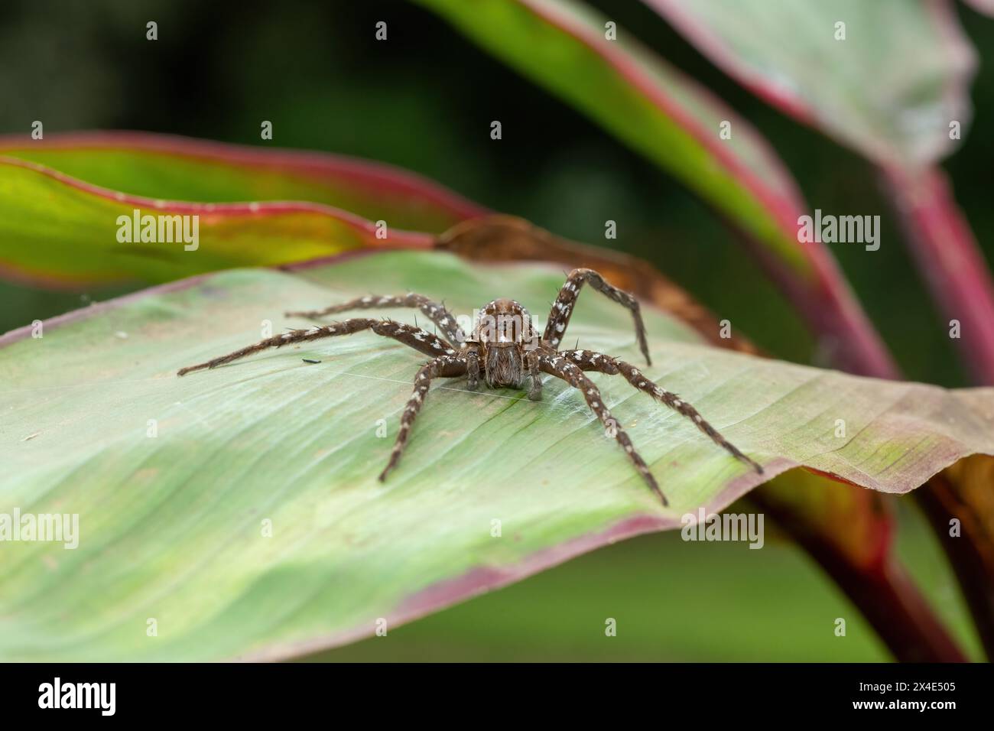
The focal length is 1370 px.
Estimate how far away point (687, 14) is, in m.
0.174
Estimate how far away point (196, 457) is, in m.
0.118
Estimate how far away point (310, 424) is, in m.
0.124
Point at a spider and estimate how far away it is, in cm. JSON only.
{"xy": [499, 356], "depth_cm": 14.9}
